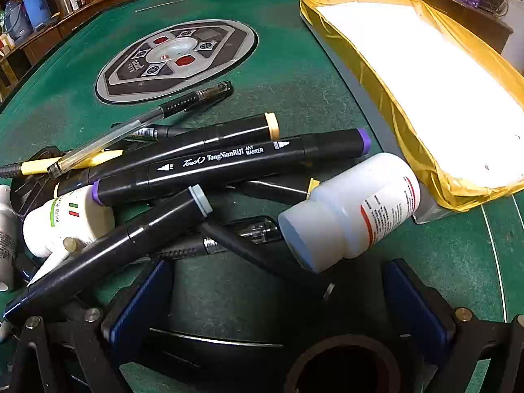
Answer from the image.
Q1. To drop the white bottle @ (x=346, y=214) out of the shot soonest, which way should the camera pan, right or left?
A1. Left.

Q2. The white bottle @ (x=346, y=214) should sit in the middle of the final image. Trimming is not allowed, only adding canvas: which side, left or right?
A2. Right.

